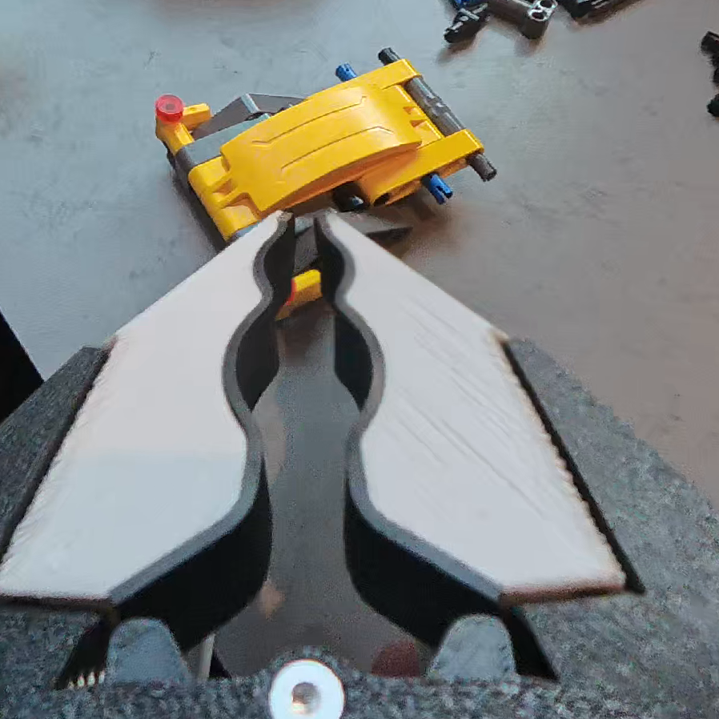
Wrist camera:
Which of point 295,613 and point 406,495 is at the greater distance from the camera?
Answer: point 295,613
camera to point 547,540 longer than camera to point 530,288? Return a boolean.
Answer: False
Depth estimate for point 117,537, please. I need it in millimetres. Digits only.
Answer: 69
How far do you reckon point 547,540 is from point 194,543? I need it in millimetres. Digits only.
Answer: 37
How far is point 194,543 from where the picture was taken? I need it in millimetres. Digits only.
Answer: 69
